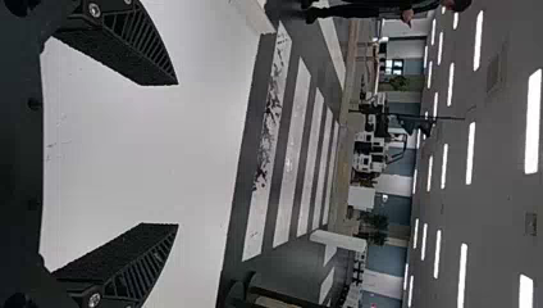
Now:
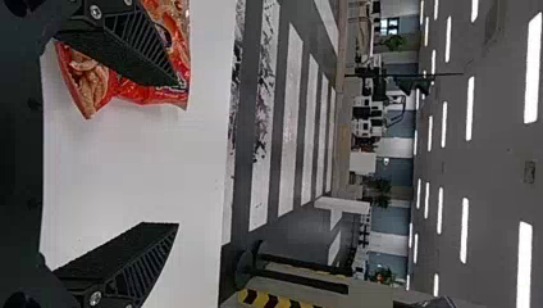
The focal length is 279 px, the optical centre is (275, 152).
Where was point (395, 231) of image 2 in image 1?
[390, 271]
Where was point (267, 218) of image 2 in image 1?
[261, 248]
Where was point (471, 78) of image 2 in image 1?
[473, 124]
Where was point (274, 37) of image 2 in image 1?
[284, 70]
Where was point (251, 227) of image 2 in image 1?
[245, 257]
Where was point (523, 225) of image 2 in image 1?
[523, 278]
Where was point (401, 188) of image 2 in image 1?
[398, 226]
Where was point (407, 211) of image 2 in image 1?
[404, 250]
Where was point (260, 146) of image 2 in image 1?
[261, 175]
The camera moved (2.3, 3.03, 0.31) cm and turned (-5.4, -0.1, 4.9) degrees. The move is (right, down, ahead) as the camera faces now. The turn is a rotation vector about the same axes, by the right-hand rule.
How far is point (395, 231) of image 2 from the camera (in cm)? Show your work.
In image 1: (390, 271)
Lens distortion: small
With the camera's turn undone = (390, 271) rotated by (5.4, 0.1, -4.9) degrees = (395, 231)
Shift in x = 395 − 395 = 0 px, too small to triangulate
Depth by eye ≈ 1280.7 cm
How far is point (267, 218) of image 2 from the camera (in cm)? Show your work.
In image 1: (261, 248)
Lens distortion: small
With the camera's turn undone = (261, 248) rotated by (5.4, 0.1, -4.9) degrees = (269, 220)
Shift in x = 269 − 267 = 2 px, too small to triangulate
Depth by eye ≈ 287.0 cm
